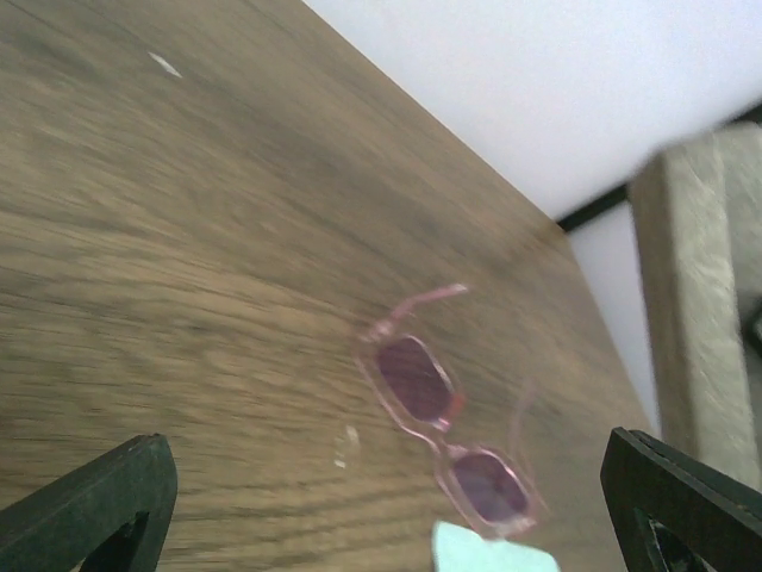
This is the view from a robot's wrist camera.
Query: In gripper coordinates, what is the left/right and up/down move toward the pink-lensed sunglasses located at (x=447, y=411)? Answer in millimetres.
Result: 40mm to the right / 133mm down
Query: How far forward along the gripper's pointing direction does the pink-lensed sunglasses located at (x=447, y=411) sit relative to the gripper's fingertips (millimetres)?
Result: 177mm
